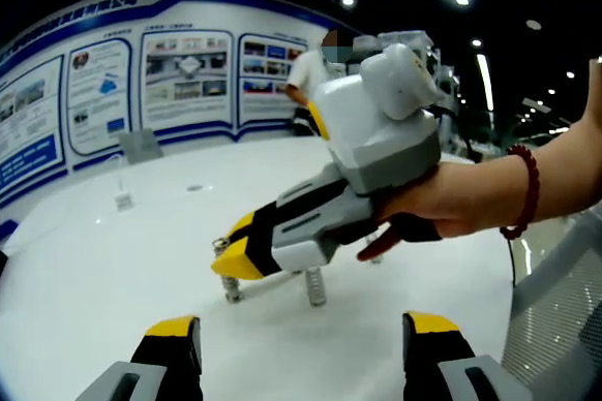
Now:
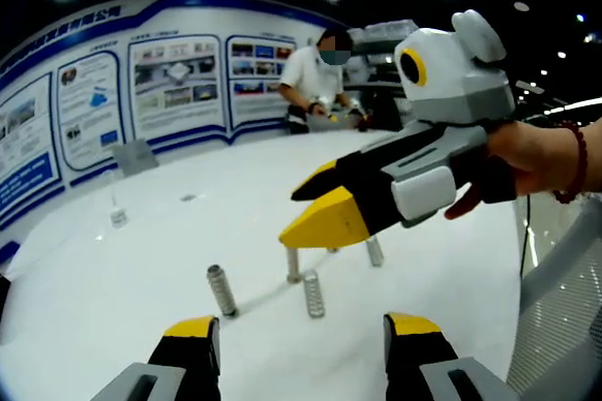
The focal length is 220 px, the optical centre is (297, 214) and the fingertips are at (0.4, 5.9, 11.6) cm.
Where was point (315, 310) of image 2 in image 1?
[316, 298]
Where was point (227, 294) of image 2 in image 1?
[232, 277]
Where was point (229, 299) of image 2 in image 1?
[233, 282]
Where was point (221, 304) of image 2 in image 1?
[226, 286]
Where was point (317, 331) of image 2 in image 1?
[317, 318]
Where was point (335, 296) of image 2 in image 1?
[336, 286]
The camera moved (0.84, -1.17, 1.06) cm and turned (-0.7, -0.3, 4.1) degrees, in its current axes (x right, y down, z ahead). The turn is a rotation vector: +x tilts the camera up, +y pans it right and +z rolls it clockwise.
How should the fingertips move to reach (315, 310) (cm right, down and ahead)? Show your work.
Same point in image 1: (316, 298)
Lens distortion: too large to triangulate
Estimated depth ~ 18.5 cm
Right of the camera ~ 1.7 cm
Down from the camera ~ 8.7 cm
From the fingertips = (right, down, depth) - fingertips = (1.7, 8.7, 18.5) - (0.4, 5.9, 11.6) = (1.3, 2.8, 6.9) cm
Is that point where the fingertips would close? no
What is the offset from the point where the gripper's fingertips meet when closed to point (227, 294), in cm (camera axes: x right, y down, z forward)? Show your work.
Same point in image 1: (232, 277)
Lens distortion: too large to triangulate
Estimated depth ~ 17.3 cm
Right of the camera ~ -6.0 cm
Down from the camera ~ 6.8 cm
From the fingertips = (right, down, depth) - fingertips = (-6.0, 6.8, 17.3) - (0.4, 5.9, 11.6) = (-6.4, 0.9, 5.7) cm
Is that point where the fingertips would close? no
